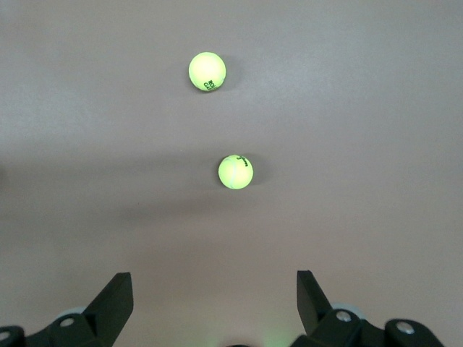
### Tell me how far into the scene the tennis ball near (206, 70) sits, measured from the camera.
around 0.482 metres

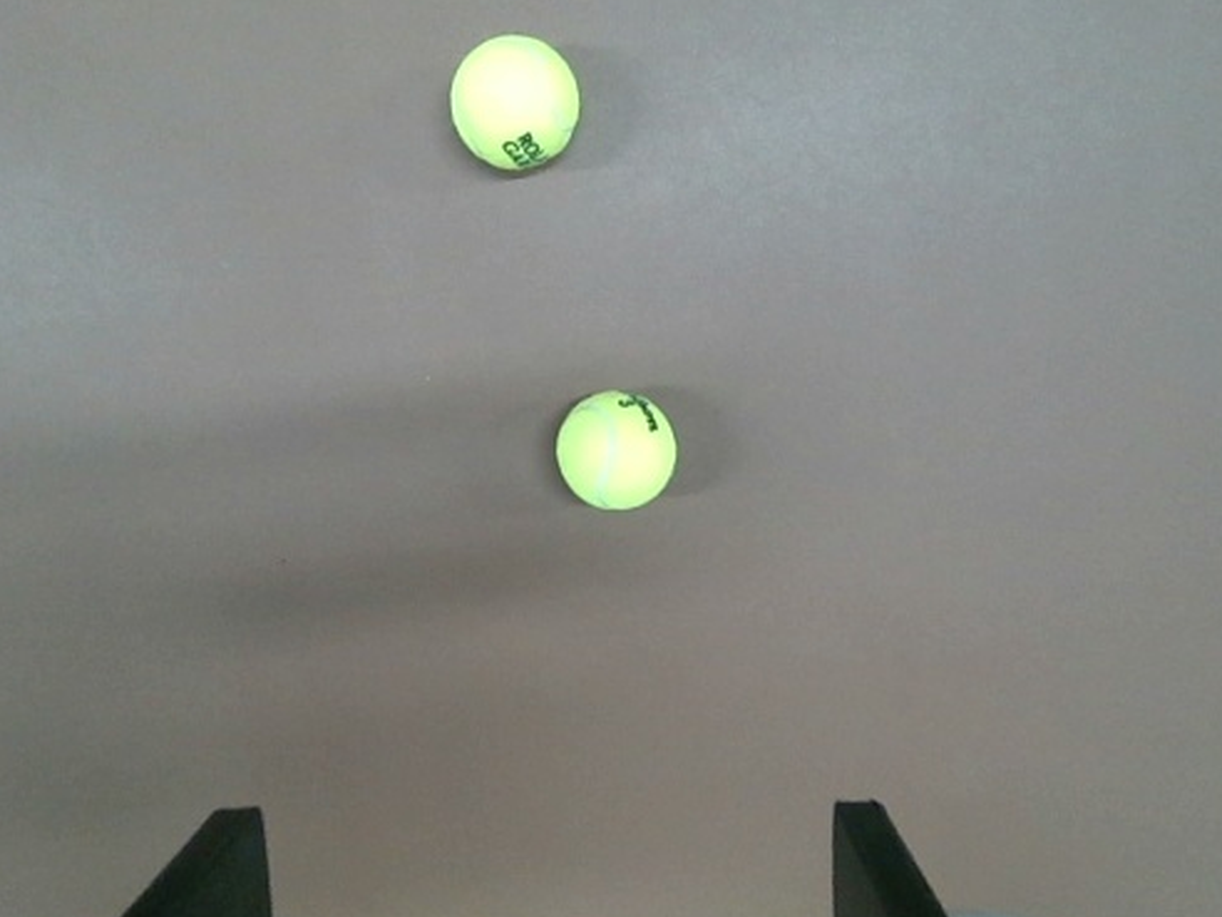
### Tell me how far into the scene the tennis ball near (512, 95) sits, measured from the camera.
around 0.477 metres

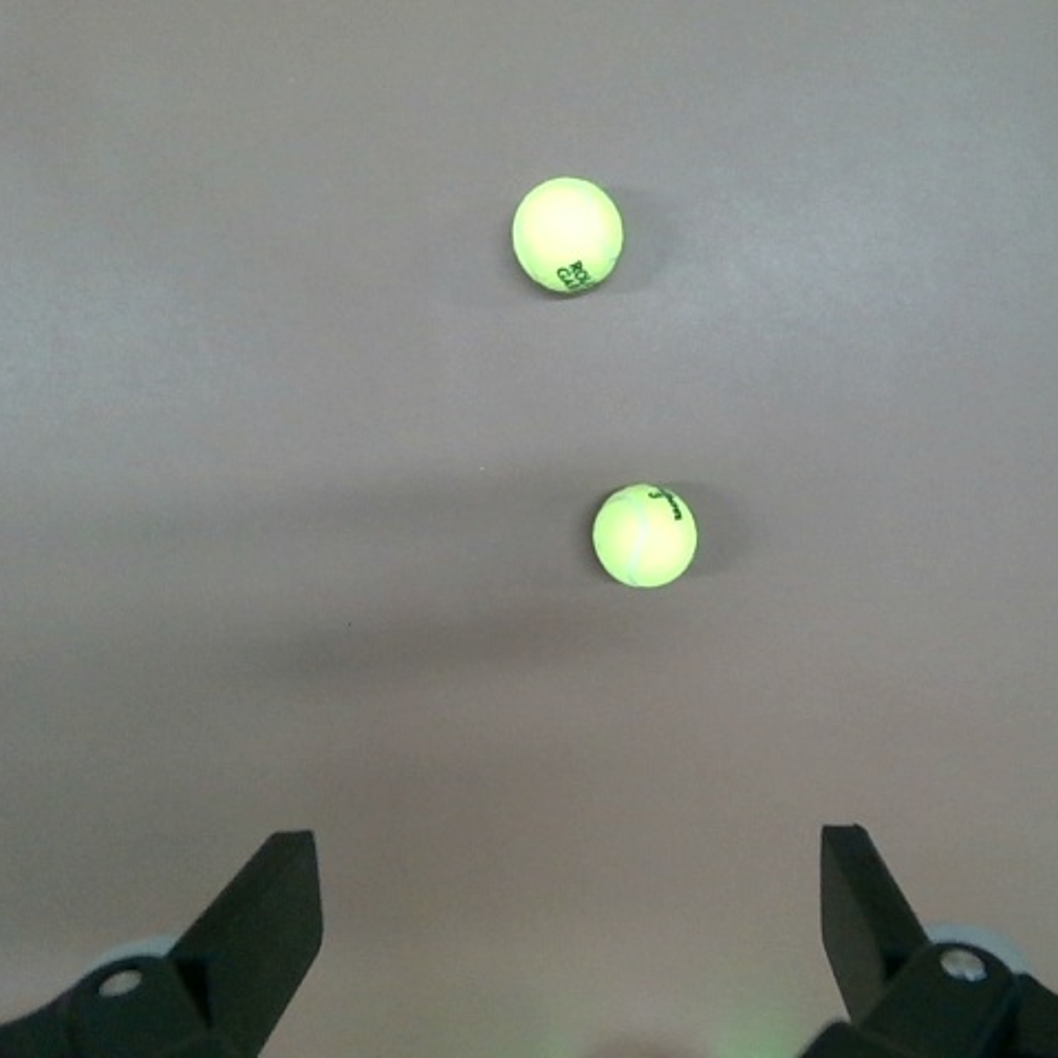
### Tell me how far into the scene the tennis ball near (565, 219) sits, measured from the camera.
around 0.492 metres

